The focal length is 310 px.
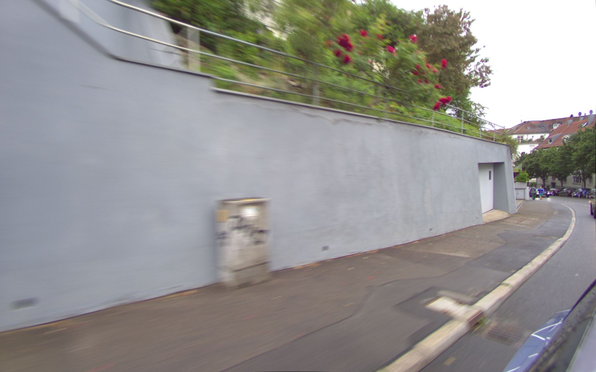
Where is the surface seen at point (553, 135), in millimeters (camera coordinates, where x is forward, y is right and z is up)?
(72891, 61396, 10692)

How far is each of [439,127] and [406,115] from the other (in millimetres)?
1171

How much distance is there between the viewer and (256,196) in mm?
4494

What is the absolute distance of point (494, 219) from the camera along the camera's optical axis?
12.4 metres

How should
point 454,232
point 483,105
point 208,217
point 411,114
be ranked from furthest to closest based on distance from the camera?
point 483,105 → point 411,114 → point 454,232 → point 208,217

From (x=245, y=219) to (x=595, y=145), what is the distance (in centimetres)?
5886

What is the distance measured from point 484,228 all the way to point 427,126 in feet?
12.7

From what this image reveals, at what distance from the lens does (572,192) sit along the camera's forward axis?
52570 mm

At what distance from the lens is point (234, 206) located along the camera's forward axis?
3.86 m

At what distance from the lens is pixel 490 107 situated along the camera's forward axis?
52.9 ft

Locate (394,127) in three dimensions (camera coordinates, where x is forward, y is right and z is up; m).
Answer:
(7.17, 2.33, 1.22)

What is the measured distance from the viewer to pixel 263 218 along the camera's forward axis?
4143 mm

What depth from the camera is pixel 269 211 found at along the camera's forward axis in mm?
4679

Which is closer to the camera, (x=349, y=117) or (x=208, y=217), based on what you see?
(x=208, y=217)

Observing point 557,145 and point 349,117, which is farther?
point 557,145

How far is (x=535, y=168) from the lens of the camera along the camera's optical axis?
221 feet

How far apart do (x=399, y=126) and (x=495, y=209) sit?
1045cm

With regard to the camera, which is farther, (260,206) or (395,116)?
(395,116)

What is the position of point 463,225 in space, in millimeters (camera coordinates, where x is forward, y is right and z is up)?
(9477, 5226, -1280)

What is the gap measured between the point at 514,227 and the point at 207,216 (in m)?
10.7

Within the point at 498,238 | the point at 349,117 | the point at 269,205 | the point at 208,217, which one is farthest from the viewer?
the point at 498,238

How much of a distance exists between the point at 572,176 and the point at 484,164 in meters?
72.6

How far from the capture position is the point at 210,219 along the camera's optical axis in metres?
4.06
